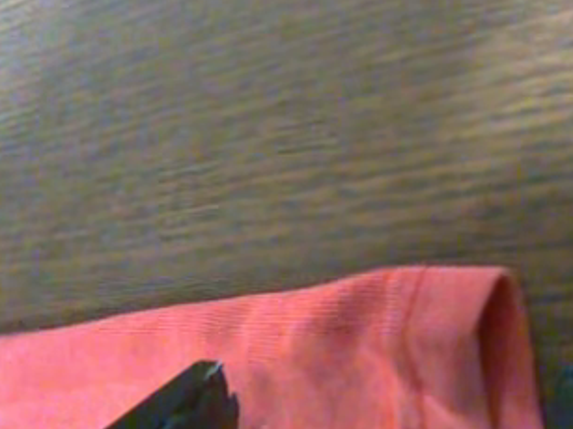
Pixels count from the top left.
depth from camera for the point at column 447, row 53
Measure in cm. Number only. 10.8
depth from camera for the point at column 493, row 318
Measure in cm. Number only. 9.6
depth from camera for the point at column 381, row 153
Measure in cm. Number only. 11.3
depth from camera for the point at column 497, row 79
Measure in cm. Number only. 10.2
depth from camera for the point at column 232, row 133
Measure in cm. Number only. 13.3
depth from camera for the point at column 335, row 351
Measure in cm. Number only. 11.0
